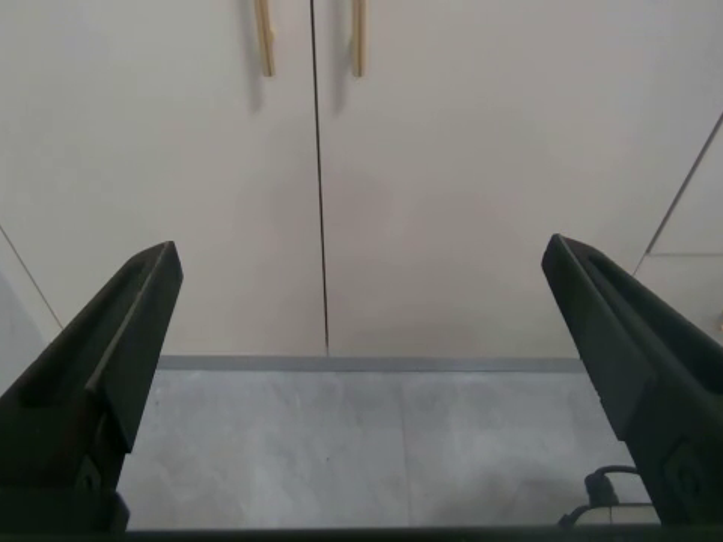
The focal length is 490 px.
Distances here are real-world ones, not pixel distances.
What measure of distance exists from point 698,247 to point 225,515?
701mm

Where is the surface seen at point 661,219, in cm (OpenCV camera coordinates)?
(34.1, -5.9, 57.6)

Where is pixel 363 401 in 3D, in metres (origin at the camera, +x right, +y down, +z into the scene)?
(0.001, 0.214, 0.804)

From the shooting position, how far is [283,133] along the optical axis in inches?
18.98

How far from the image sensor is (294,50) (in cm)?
42.8

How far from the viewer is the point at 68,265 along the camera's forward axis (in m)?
0.595

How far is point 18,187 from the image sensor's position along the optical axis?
20.19 inches

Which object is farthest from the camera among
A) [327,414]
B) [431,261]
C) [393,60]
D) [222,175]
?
[327,414]

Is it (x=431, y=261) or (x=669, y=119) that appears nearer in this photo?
(x=669, y=119)

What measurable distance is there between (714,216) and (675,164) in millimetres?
98

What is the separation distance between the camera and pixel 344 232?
57.3 centimetres

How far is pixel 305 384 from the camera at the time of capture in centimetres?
82.0

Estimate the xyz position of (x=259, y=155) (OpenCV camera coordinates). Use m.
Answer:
(-0.106, -0.119, 0.498)

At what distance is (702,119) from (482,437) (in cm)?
51.2

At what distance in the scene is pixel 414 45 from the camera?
43.1 cm

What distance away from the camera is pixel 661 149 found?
0.514m

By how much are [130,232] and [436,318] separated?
412 millimetres

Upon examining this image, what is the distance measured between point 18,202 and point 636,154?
0.674 metres

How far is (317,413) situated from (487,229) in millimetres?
409

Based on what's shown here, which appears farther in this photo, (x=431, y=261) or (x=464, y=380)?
(x=464, y=380)

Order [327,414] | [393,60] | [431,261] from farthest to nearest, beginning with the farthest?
[327,414], [431,261], [393,60]

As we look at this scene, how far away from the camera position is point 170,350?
2.359 ft

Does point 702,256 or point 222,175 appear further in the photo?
point 702,256
